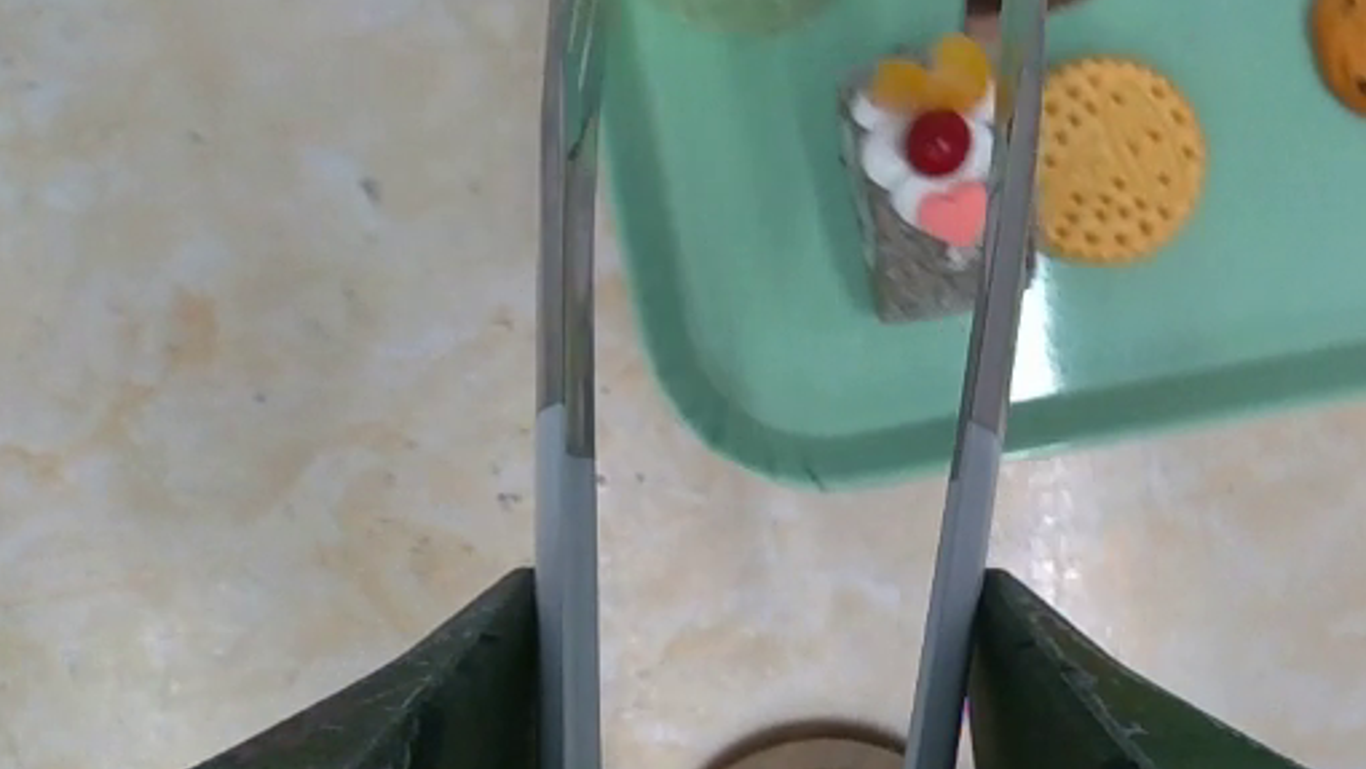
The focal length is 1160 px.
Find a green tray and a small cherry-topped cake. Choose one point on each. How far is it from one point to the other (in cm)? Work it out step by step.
Green tray: pixel (1348, 282), depth ≈ 28.6 cm
Small cherry-topped cake: pixel (922, 97), depth ≈ 22.7 cm
Difference across the image ≈ 11.6 cm
Depth difference = 28.6 − 22.7 = 5.9 cm
Distance = √(difference across the image² + depth difference²) = √(11.6² + 5.9²) = 13.0 cm
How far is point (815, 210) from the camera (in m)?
0.282
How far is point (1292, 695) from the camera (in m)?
0.301
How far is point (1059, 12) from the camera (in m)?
0.277
